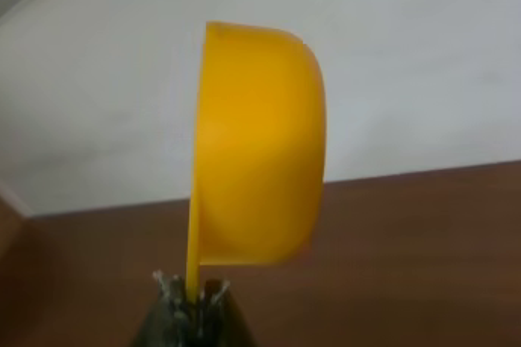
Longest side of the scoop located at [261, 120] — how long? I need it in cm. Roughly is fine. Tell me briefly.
5 cm, roughly.
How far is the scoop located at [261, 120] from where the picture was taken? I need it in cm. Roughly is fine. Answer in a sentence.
I'd say 10 cm.
